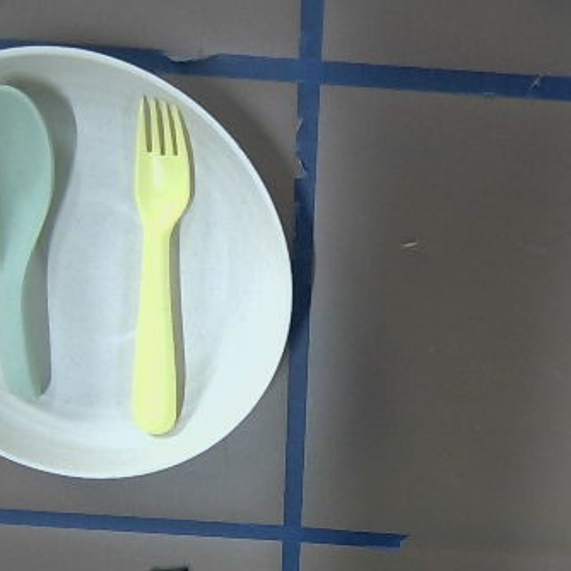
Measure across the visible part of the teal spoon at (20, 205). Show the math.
True size ≈ 14.6 cm
Edges: (9, 86), (39, 394)
Size in pixels = √((39 - 9)² + (394 - 86)²) = 309 px
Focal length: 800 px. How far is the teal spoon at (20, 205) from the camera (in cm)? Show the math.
Distance from the camera = focal length · true size / size in pixels = 800 · 14.6 / 309 = 37.8 cm
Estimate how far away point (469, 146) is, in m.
0.36
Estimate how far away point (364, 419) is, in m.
0.41
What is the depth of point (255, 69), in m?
0.35
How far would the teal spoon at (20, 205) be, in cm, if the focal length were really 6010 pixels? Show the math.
Distance from the camera = focal length · true size / size in pixels = 6010 · 14.6 / 309 = 284.0 cm
